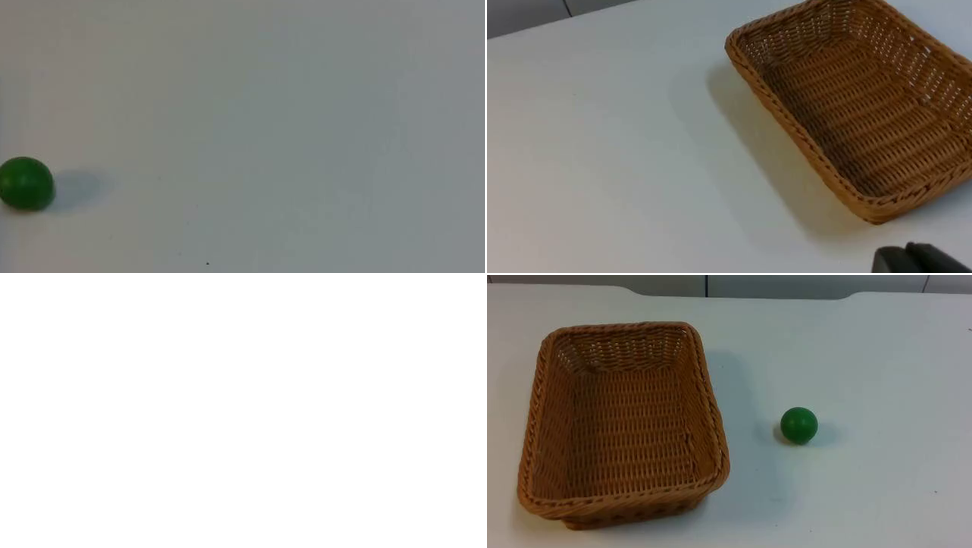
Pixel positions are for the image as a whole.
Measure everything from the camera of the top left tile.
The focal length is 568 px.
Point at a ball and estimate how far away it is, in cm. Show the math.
Position in the image: (24, 182)
Opposite edges: (24, 157), (24, 210)
Apparent size = 210 - 157 = 53 px
Actual size ≈ 4.3 cm
Distance from the camera = focal length × actual size / apparent size = 568 × 4.3 / 53 = 46.1 cm
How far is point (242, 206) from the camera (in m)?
0.472
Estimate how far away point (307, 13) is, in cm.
61.3
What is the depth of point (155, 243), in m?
0.454
